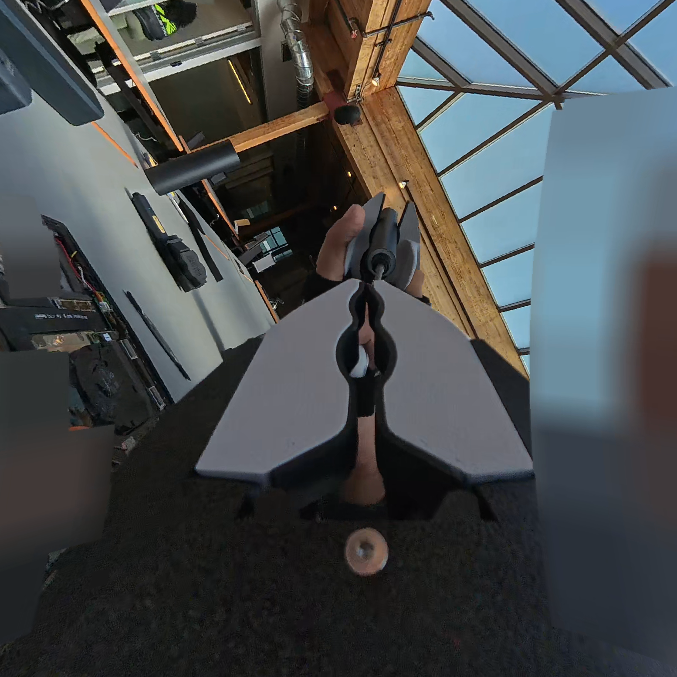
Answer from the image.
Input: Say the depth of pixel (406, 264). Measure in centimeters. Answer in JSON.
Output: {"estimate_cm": 25}
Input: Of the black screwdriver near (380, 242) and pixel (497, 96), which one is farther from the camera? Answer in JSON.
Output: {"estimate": "pixel (497, 96)"}
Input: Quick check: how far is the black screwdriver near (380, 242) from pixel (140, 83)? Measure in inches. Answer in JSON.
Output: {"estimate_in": 112}
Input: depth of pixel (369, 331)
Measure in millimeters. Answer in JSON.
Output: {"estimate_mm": 211}
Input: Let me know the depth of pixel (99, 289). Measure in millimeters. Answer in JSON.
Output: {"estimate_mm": 309}
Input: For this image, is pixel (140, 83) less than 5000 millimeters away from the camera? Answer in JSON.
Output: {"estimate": true}
